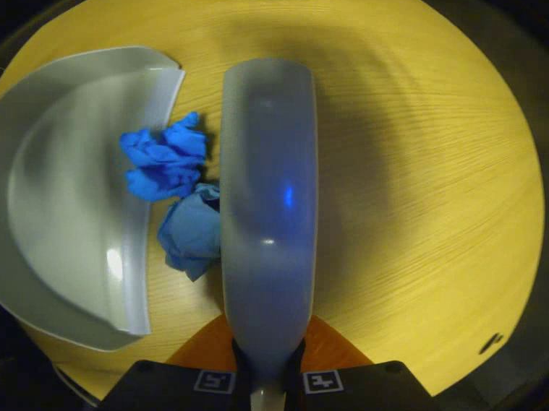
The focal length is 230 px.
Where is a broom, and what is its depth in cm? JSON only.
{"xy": [267, 194], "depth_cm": 7.2}
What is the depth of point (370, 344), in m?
0.149
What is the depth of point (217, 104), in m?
0.114
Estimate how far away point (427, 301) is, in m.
0.145
